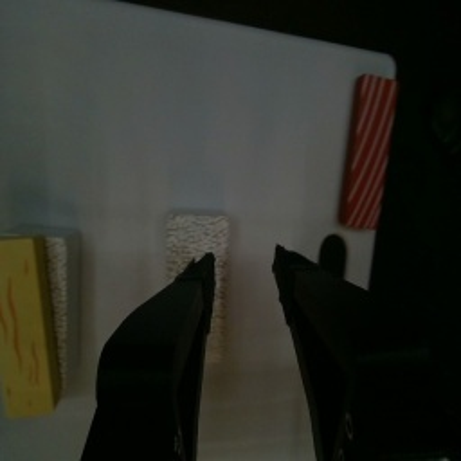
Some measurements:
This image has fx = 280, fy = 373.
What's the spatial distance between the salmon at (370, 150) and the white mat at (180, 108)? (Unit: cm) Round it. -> approx. 14 cm
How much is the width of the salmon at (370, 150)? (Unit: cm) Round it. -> approx. 3 cm
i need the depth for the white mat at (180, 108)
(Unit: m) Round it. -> approx. 0.19 m
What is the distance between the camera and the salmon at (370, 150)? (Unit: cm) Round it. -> approx. 21 cm
